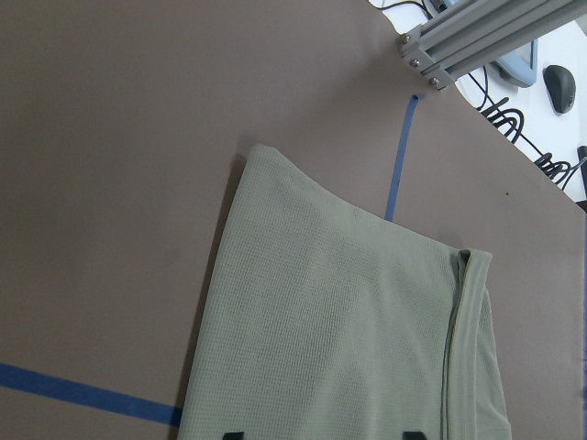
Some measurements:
<question>As seen in the photo, which lies farther from the camera: the surface at (364, 214) or the surface at (79, 64)?</question>
<answer>The surface at (364, 214).</answer>
<question>need distance the surface at (364, 214) to the surface at (57, 97)
Use centimeters.</question>
<answer>~24.6 cm.</answer>
<question>What's nearer the camera in this picture, the surface at (208, 117) or the surface at (448, 285)?</question>
<answer>The surface at (208, 117).</answer>
<question>How far from the camera would you say the surface at (403, 187) is? Use centimeters.</question>
<answer>~41.3 cm.</answer>
<question>Please tell me the depth of the surface at (57, 97) as seen from the camera. Use centimeters.</question>
<answer>~24.8 cm.</answer>
<question>Between the surface at (403, 187) and the surface at (24, 378), what's the distance? Use centimeters.</question>
<answer>~33.3 cm.</answer>
<question>What's the z-distance of the surface at (24, 378) from the camera? Use centimeters.</question>
<answer>~21.4 cm.</answer>
<question>What's the length of the vector from the surface at (448, 285) to the surface at (79, 64)? Use centimeters.</question>
<answer>~36.5 cm.</answer>
